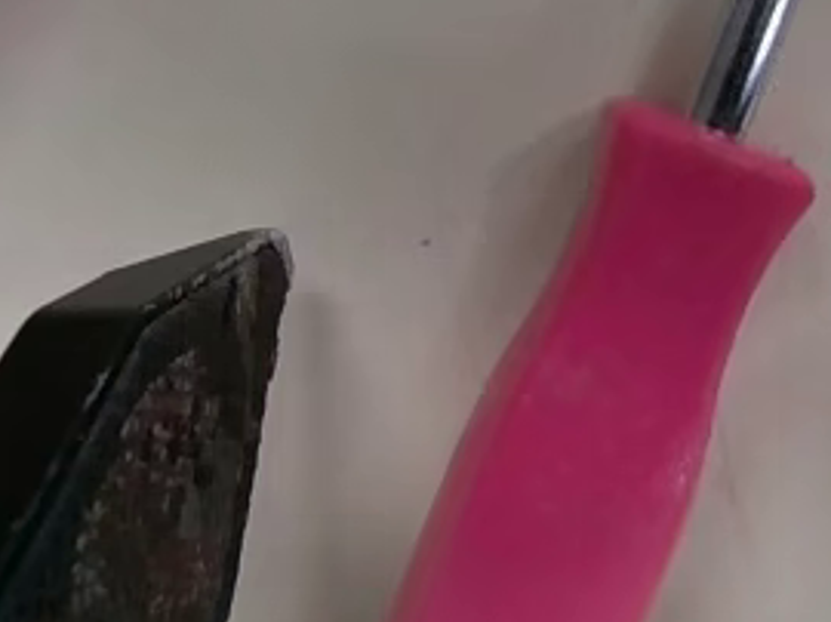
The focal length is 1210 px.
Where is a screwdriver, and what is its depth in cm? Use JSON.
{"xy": [564, 500], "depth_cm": 10.5}
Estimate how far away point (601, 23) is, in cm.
10.8
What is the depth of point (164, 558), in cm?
7.4
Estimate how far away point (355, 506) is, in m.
0.115
